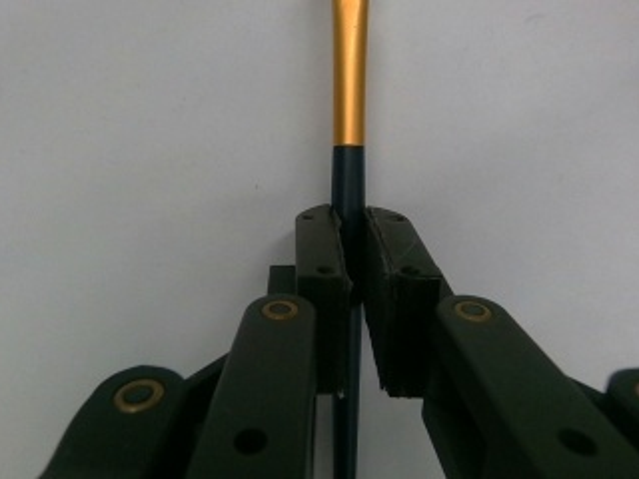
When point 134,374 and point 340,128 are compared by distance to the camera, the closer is point 134,374.
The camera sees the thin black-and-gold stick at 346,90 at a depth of nine centimetres.
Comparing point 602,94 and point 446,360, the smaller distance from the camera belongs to point 446,360.
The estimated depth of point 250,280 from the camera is twelve centimetres.
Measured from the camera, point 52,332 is eleven centimetres away.
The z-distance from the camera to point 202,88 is eleven centimetres.
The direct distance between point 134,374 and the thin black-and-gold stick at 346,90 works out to seven centimetres.
